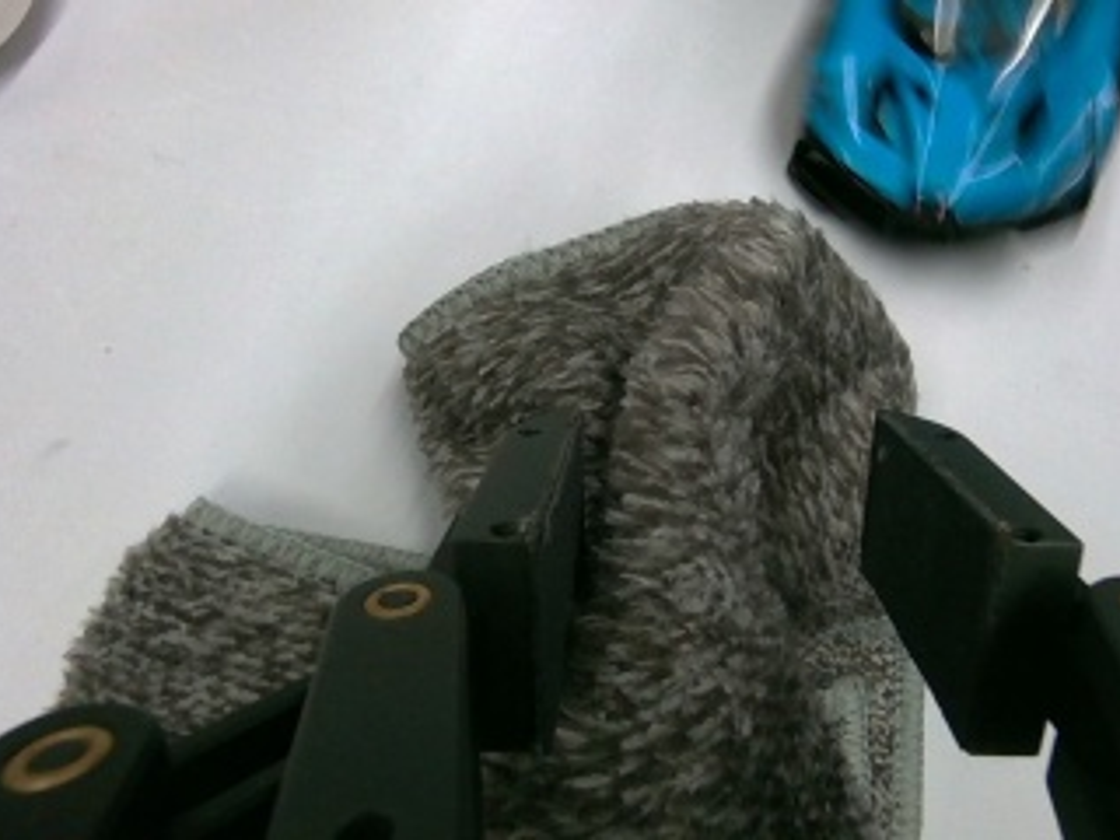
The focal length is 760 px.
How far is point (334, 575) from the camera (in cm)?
13.3
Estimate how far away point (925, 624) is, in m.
0.081
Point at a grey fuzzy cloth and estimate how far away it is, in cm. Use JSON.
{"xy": [691, 323], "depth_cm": 9.1}
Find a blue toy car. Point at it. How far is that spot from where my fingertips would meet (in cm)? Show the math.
Where the fingertips would meet: at (726, 471), depth ≈ 11.4 cm
Blue toy car: at (967, 92), depth ≈ 16.8 cm
Forward = object depth - fingertip depth = 16.8 - 11.4 = 5.4 cm
Right of the fingertips ≈ 5.9 cm
Down from the fingertips ≈ -8.1 cm
Distance = √(forward² + right² + down²) = √(5.4² + 5.9² + (-8.1)²) = 11.4 cm
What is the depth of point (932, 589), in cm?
8.1
